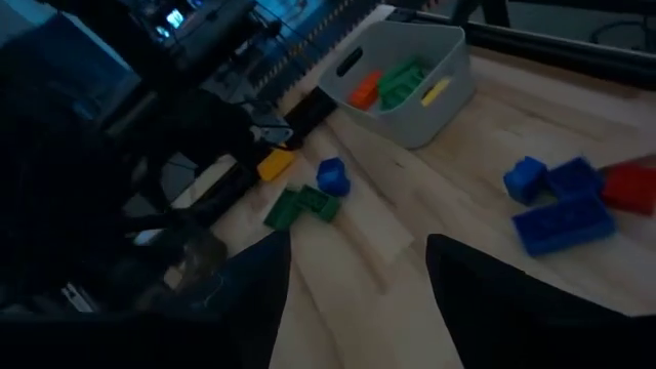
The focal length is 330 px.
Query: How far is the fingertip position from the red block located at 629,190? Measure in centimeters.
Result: 26.7
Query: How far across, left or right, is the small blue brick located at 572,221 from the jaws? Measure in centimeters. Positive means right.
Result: +18.3
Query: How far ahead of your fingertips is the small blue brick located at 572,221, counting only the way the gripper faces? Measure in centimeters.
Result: 14.2
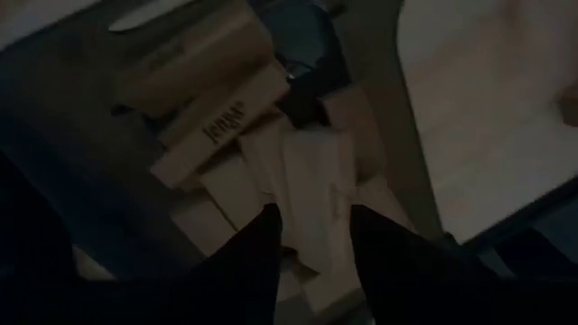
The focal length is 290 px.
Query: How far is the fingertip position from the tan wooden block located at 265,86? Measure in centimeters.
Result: 5.9
